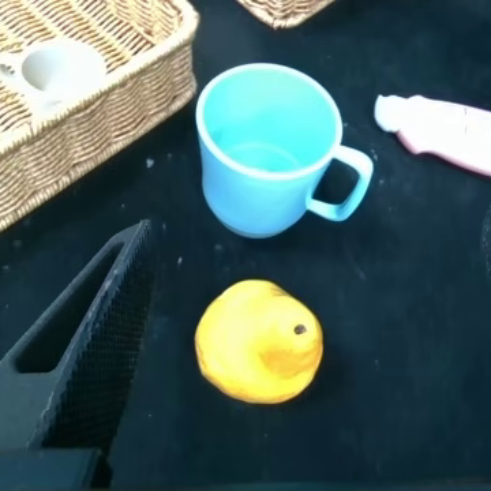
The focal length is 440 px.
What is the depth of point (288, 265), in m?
0.310
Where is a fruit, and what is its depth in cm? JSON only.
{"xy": [258, 340], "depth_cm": 22.0}
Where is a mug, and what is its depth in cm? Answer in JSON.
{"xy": [266, 147], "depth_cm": 31.5}
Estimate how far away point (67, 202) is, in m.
0.302
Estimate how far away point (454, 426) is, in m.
0.282
